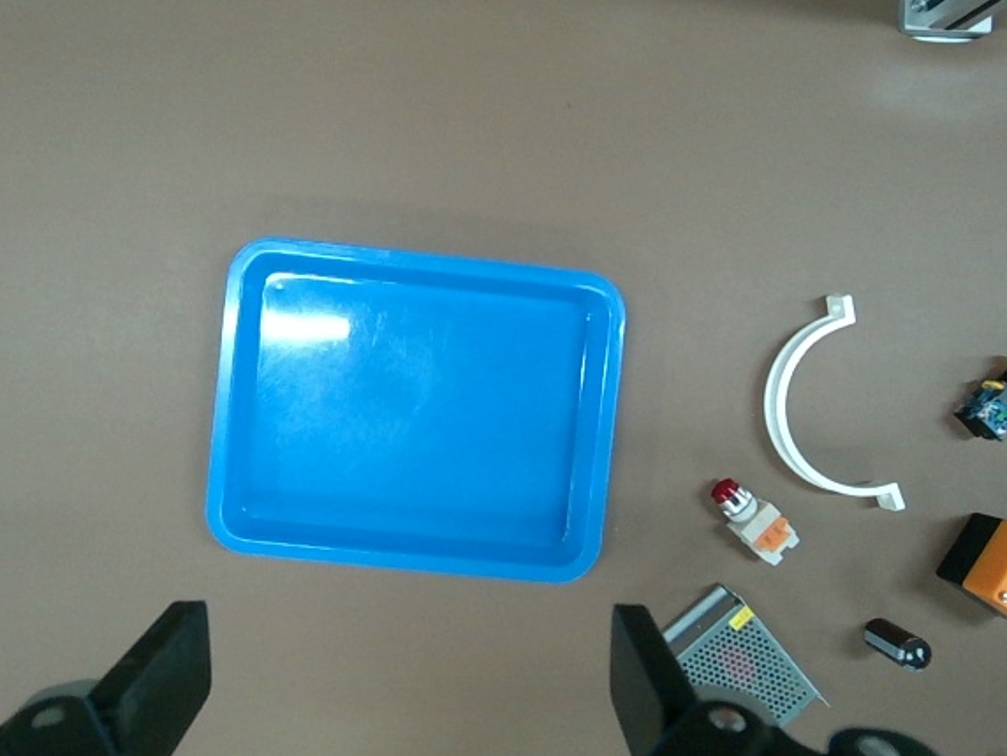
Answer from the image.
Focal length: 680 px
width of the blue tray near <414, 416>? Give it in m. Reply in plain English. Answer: About 0.332 metres.
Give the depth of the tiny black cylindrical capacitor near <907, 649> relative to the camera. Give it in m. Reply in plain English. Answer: Close to 0.578 metres.
